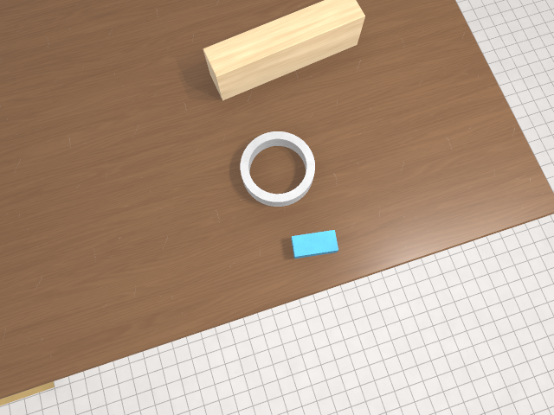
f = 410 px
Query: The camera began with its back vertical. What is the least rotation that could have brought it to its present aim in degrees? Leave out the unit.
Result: 76
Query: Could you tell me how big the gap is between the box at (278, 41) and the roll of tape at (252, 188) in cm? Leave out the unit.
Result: 8.1
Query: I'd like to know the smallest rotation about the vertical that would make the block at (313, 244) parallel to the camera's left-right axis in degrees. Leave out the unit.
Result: 9
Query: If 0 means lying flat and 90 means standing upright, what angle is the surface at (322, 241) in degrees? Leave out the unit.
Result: 0
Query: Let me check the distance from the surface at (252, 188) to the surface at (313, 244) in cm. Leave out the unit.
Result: 10.5
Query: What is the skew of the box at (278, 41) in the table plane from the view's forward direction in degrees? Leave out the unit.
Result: 66
